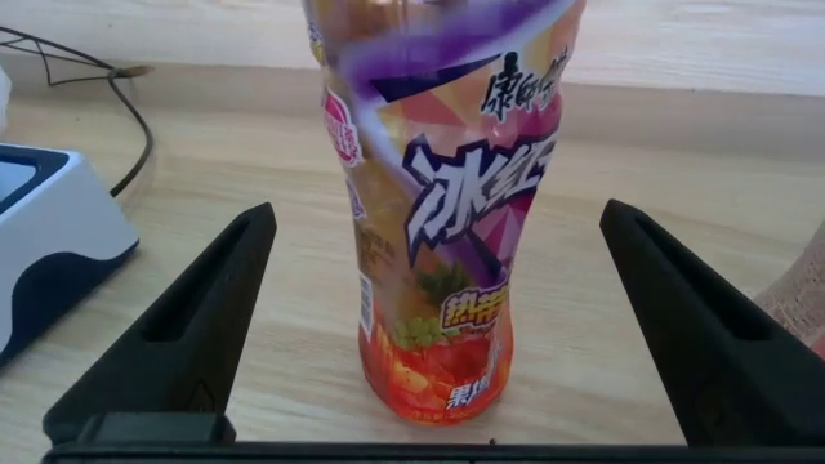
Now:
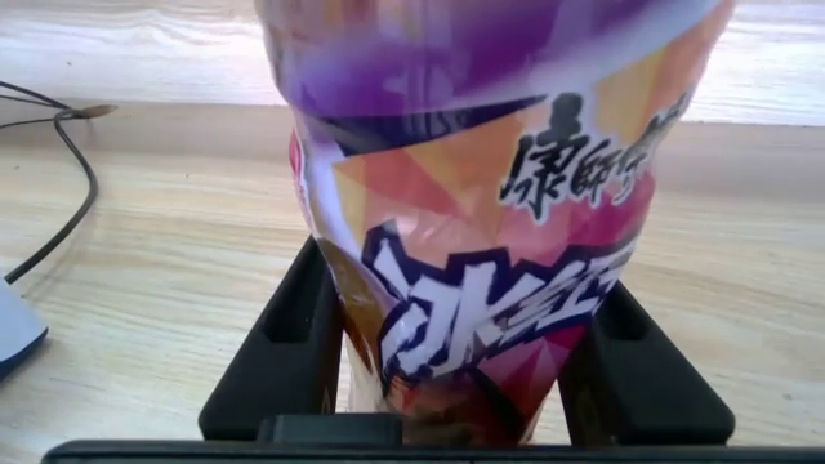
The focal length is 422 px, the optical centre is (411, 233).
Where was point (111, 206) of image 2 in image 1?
[167, 153]
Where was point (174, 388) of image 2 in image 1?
hidden
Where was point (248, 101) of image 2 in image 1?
[274, 63]
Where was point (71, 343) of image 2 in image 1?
[158, 252]
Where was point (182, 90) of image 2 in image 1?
[213, 53]
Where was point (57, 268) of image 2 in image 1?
[133, 200]
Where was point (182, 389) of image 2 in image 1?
hidden
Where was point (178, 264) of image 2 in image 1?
[232, 197]
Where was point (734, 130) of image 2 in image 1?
[712, 95]
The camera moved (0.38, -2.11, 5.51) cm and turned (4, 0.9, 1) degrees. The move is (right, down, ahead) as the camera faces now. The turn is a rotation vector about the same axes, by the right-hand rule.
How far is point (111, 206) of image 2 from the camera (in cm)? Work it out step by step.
Match in image 1: (167, 153)
Lens distortion: small
With the camera's turn undone = (167, 153) rotated by (-4, -0.9, -1) degrees = (160, 187)
Parallax in x = 160 − 111 = 49 px
Pixels from centre = 160 − 411 = -251 px
Depth = (focal length × move right − pixels from centre × move ahead) ÷ parallax = (422 × 0.38 − (-251) × 5.51) ÷ 49 = (160.36 − (-1383.01)) ÷ 49 = 1543.37 ÷ 49 = 31.5 cm
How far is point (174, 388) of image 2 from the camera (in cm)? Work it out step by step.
Match in image 1: hidden, so can't triangulate
Depth by eye ≈ 18.3 cm
